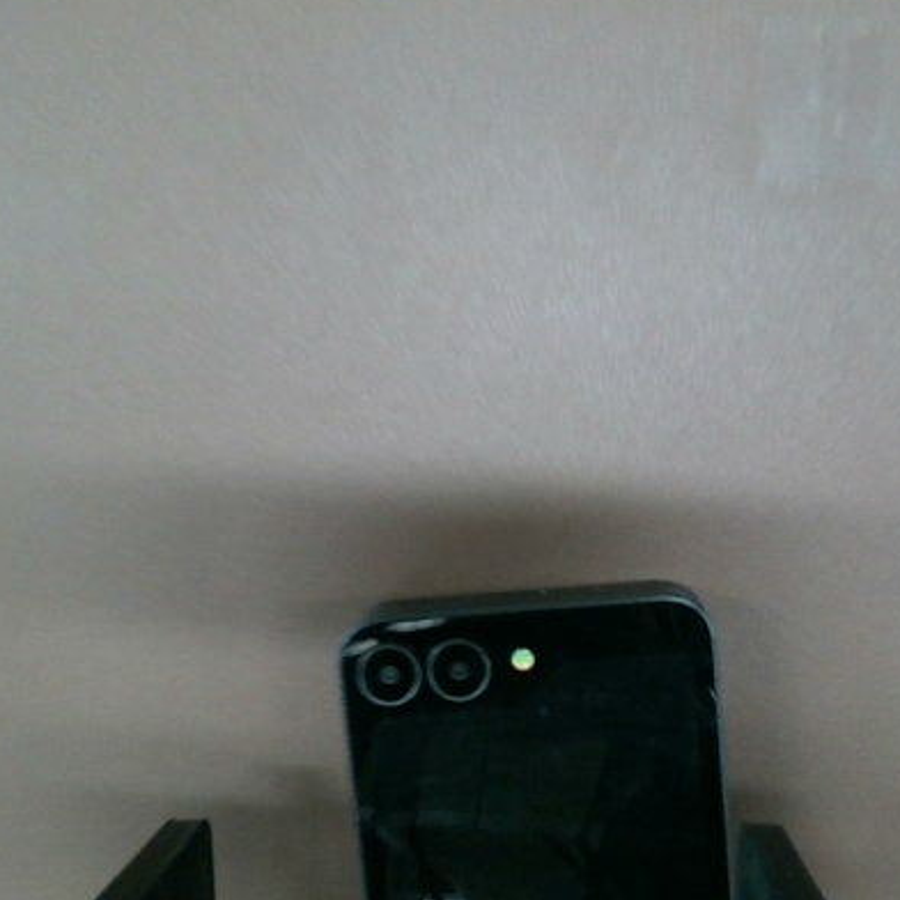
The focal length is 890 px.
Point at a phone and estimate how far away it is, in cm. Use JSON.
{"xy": [533, 733], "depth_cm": 16.0}
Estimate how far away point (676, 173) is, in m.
0.168
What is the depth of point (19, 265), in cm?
17.3
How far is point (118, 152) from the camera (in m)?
0.171
